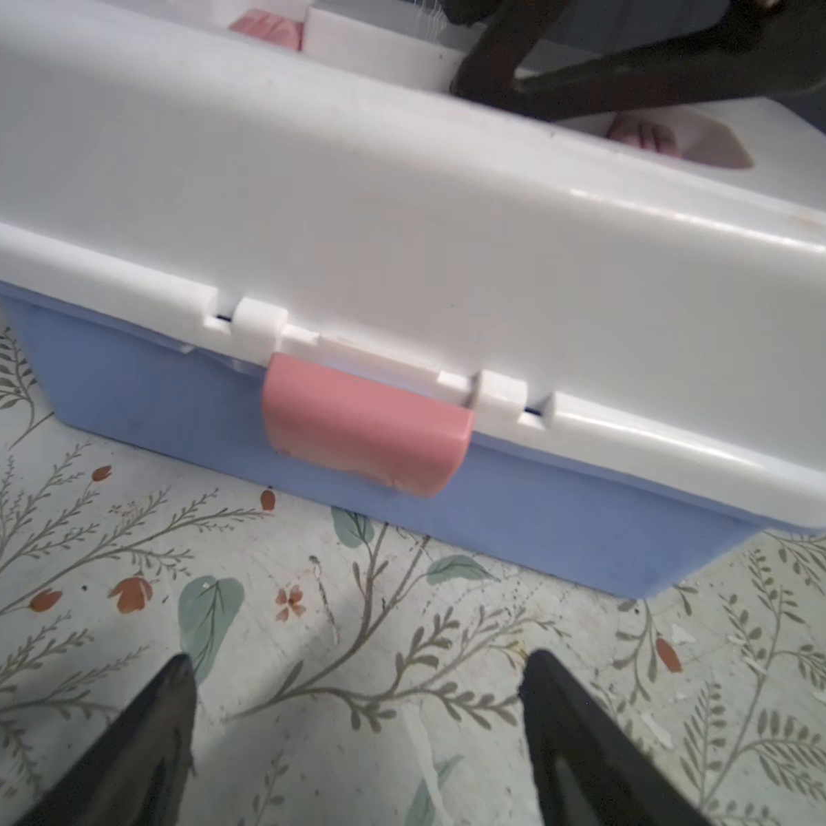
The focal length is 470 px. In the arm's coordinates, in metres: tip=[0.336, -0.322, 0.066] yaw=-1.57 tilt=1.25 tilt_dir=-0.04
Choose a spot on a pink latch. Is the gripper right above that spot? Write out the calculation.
Pink latch: at (356, 425)
Going straight down, the gripper lands at: (329, 743)
Error right in the image ≈ -0.003 m
Error up in the image ≈ 0.045 m
Image right, in the arm's axes = (cos(yaw), sin(yaw)) = (cos(-1.57), sin(-1.57)) = (0.001, -1.000)
Image up, in the arm's axes = (-sin(yaw), cos(yaw)) = (1.000, 0.001)
Move = error right * image right + error up * image up = -0.003 * (0.001, -1.000) + 0.045 * (1.000, 0.001) = (0.045, 0.003) m
Target = tip + move = (0.336, -0.322) + (0.045, 0.003) = (0.381, -0.319) m
Distance to move = sqrt(0.045^2 + 0.003^2) = 0.045 m
Lined up (within 0.02 m)? 0.045 >= 0.02, so no
